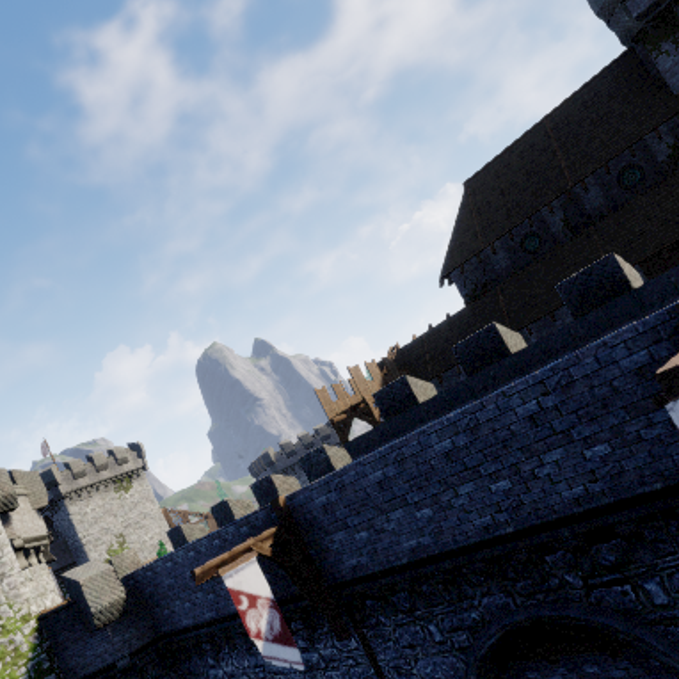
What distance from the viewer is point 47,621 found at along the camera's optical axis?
17.7m

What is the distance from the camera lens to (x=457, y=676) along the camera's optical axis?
500 inches

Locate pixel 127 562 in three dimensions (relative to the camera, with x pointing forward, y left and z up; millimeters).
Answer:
(24348, 9921, -10435)

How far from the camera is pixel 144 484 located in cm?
5822

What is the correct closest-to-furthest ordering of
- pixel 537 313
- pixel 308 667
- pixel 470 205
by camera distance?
pixel 308 667 < pixel 537 313 < pixel 470 205

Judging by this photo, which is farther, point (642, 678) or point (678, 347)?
point (642, 678)

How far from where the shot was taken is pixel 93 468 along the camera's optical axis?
54.5m

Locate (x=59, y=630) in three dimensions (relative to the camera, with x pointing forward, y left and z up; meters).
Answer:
(17.80, 9.89, -10.26)

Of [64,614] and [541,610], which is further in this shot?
[64,614]

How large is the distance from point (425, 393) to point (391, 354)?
25713mm

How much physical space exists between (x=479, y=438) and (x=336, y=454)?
8713 millimetres

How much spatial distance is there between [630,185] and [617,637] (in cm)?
3068

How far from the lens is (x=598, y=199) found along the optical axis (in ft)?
119

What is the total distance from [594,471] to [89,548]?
5246 cm

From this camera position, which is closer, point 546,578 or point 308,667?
point 546,578

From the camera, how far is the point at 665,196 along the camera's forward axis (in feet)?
108

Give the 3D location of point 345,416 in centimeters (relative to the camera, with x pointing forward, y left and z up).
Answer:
(3734, -29, -529)

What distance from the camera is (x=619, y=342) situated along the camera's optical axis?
993 cm

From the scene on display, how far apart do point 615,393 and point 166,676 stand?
59.9 ft

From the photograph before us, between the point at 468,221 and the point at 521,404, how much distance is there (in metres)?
32.9

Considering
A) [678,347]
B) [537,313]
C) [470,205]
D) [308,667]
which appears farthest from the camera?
[470,205]

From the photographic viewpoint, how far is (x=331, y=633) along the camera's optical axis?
14800 millimetres

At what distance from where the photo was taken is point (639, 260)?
106 ft
